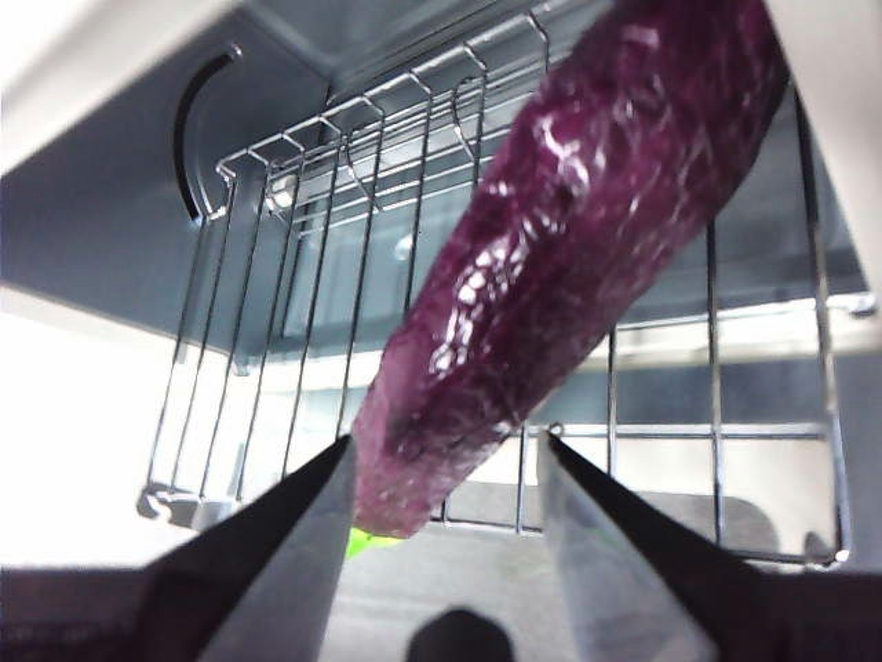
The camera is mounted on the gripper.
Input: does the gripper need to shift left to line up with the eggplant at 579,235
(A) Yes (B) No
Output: B
